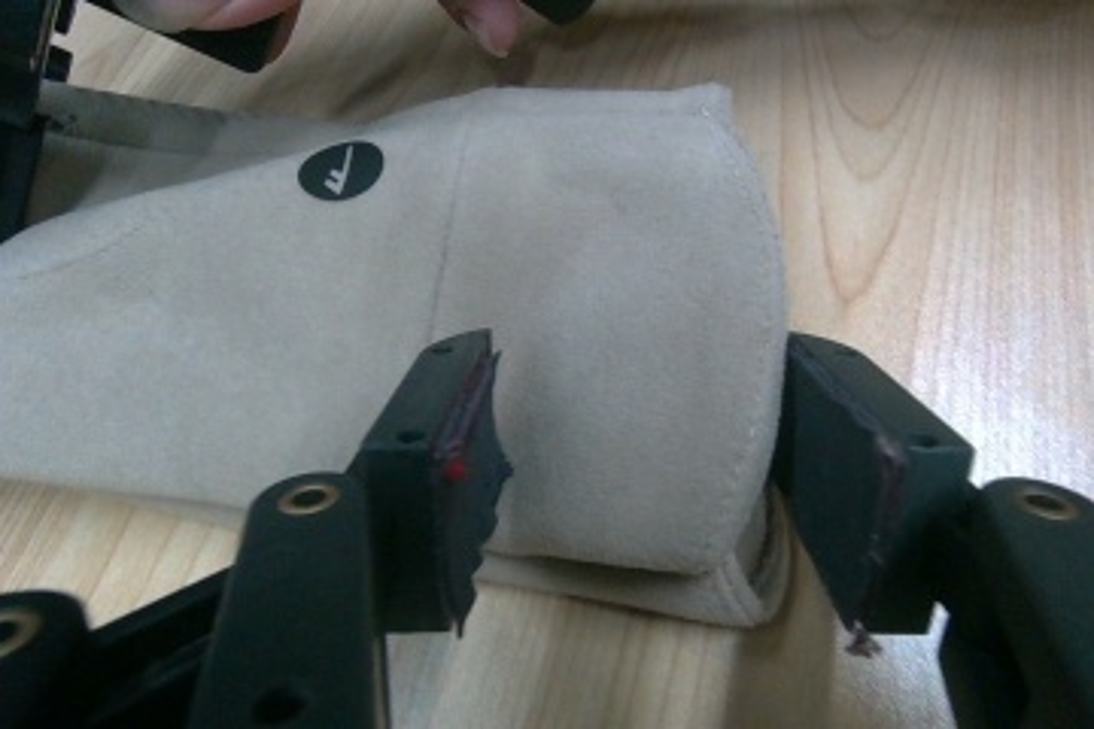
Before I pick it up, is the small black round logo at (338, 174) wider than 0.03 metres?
no

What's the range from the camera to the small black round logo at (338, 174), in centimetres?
10.4 centimetres

